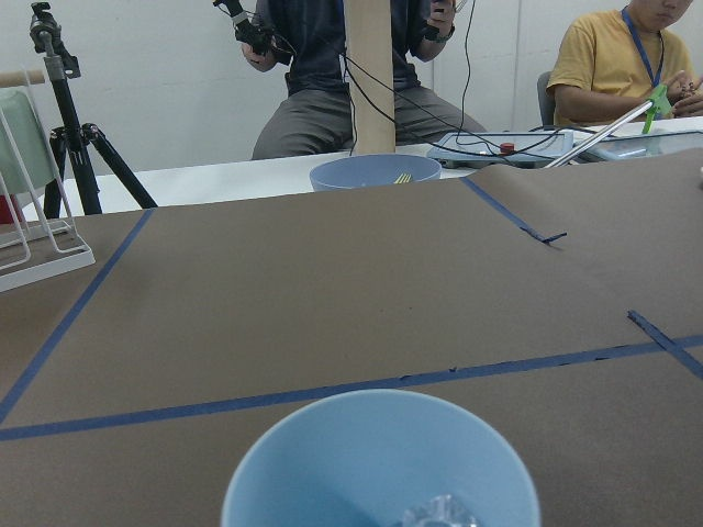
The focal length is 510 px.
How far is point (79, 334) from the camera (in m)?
0.38
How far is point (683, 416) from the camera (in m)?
0.26
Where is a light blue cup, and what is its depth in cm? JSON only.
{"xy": [377, 478], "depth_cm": 20.8}
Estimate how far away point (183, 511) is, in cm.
22.7
